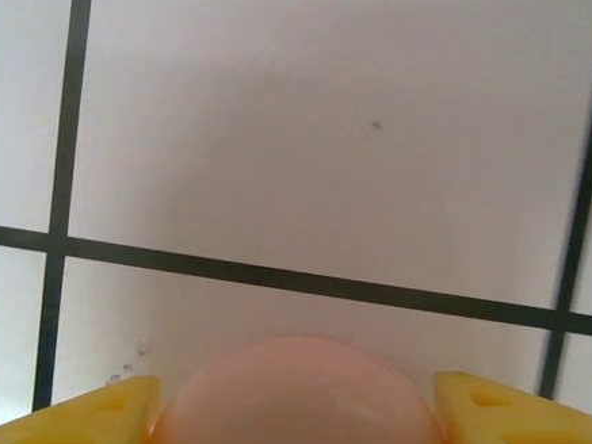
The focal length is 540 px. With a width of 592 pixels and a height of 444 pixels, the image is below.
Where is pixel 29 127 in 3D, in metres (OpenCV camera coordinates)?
(-0.053, -0.019, 0.103)

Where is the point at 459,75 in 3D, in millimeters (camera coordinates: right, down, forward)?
(30, -27, 99)

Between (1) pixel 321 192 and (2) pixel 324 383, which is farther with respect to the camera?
(1) pixel 321 192

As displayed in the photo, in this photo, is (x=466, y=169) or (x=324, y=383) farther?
(x=466, y=169)

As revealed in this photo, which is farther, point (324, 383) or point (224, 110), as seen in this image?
point (224, 110)

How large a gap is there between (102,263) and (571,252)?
91mm

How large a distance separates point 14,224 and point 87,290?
20 millimetres

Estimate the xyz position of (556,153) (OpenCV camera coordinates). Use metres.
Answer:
(0.049, -0.013, 0.100)

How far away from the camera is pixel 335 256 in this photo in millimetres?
104

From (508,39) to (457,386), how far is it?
0.062 m

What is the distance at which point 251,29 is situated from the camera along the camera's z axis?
99 millimetres

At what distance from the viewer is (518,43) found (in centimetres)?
9.8

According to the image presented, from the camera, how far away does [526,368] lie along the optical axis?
10.5 cm

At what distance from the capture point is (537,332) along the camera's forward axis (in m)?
0.104

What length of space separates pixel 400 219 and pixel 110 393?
0.059 m

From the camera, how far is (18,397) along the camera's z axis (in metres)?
0.110

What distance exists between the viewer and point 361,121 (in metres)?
0.101

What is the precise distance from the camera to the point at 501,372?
105 millimetres

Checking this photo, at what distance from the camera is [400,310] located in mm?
105

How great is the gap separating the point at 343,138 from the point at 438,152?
1.8 cm

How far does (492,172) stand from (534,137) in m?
0.010
